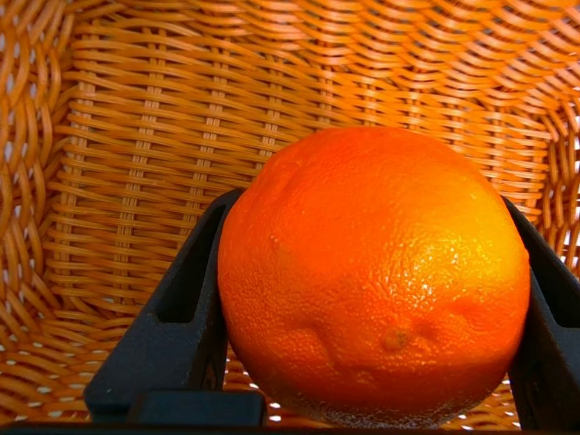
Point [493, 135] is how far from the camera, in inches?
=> 7.2 in
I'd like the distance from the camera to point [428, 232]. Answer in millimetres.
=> 68 mm
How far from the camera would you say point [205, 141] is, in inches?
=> 6.6 in
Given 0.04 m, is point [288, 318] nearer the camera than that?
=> No
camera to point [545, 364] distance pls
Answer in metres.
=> 0.071 m
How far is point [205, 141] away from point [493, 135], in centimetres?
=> 13.6 cm
